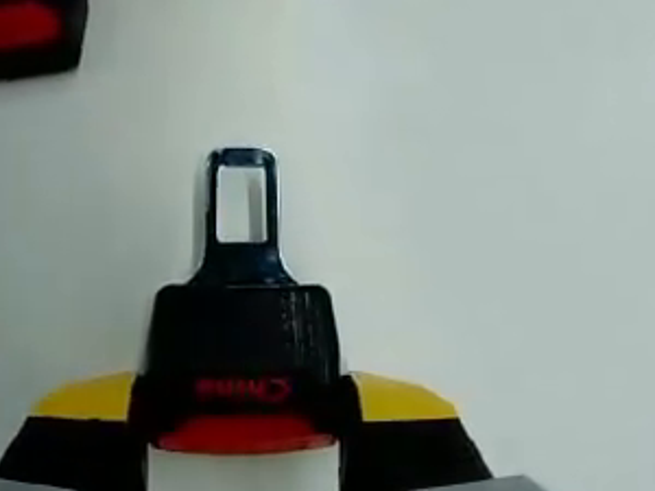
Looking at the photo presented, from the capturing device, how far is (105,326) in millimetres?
131

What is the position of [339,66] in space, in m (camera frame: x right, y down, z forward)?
(0.007, -0.071, 0.177)

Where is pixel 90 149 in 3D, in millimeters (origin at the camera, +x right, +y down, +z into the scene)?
(-82, -33, 143)

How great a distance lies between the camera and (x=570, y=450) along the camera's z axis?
0.522ft

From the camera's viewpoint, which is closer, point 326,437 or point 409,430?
point 409,430

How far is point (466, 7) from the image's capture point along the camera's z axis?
207 mm

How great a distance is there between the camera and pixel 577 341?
0.171m

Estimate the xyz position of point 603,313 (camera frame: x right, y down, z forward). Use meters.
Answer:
(0.125, 0.033, 0.179)

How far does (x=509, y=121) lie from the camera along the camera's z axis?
0.191 m

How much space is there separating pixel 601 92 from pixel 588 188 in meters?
0.069

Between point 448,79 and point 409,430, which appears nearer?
point 409,430

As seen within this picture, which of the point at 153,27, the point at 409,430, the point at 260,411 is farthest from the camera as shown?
the point at 153,27

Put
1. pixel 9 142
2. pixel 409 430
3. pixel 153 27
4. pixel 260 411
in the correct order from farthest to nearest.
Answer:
pixel 153 27 > pixel 9 142 > pixel 260 411 > pixel 409 430

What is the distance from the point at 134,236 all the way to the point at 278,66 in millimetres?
86

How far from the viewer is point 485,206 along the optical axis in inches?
6.90

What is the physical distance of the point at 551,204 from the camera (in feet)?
0.607

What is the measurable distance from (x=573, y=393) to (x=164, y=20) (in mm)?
228

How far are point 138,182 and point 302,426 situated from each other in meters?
0.095

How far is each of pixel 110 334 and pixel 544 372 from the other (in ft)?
0.519

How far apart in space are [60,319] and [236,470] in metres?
0.073

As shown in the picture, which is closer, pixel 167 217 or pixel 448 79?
pixel 167 217

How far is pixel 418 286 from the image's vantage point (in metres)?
0.160

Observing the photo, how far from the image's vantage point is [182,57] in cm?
16.1
